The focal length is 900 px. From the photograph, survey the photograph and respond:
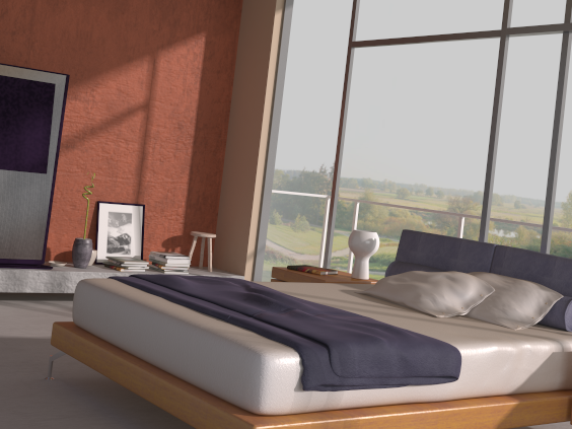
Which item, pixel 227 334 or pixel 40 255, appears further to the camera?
pixel 40 255

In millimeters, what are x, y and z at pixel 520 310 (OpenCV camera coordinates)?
(1275, 521, 4900)

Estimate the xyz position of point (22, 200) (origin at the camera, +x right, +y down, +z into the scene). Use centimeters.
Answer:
(-207, -12, 717)

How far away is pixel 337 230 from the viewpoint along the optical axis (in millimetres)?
25189

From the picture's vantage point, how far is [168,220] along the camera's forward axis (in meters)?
8.47

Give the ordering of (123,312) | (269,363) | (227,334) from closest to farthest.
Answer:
(269,363) → (227,334) → (123,312)

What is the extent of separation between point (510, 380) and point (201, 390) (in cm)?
151

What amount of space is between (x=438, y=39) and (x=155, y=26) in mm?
2800

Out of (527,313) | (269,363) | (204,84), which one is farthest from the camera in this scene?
(204,84)

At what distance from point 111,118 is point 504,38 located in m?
3.63

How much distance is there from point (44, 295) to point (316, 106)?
18.0 m

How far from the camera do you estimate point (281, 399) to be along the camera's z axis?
353 centimetres

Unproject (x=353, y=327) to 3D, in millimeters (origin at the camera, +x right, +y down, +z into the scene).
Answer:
(302, 499, 4048)

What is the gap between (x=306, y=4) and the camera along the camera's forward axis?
25.0m

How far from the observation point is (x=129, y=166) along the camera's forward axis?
26.8 feet

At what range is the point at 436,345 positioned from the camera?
4.01 metres

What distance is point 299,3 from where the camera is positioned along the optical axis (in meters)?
25.0

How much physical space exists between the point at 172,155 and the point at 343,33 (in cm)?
1737

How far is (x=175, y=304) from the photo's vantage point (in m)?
4.34

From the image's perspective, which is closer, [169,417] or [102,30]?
[169,417]

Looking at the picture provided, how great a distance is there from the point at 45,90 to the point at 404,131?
730 inches

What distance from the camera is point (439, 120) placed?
2490cm

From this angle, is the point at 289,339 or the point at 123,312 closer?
the point at 289,339
